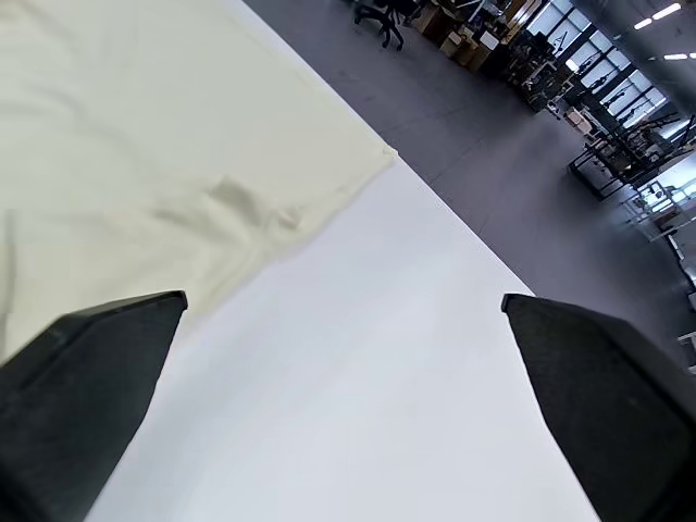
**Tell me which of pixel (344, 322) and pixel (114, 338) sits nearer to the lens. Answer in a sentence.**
Pixel (114, 338) is closer.

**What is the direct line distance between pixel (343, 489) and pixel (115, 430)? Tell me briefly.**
approx 14 cm

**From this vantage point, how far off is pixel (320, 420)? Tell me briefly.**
About 19 cm.

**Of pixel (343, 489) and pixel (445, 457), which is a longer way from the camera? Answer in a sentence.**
Pixel (445, 457) is the farther one.

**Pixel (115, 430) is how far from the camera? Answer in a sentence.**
It's 7 cm away.

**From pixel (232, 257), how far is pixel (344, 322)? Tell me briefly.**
Roughly 9 cm in a straight line.

